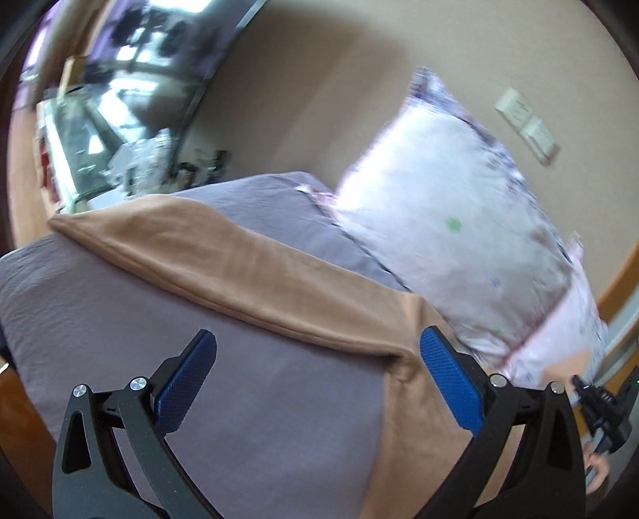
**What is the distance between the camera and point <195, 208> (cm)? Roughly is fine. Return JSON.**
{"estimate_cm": 29}

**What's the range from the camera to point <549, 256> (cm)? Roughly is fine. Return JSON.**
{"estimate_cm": 41}

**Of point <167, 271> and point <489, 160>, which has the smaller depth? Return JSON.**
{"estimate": "point <167, 271>"}

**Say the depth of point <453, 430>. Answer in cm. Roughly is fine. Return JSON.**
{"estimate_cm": 26}

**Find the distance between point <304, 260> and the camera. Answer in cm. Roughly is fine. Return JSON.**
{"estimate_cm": 36}

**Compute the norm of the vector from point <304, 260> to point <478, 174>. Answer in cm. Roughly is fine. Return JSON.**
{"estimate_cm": 33}

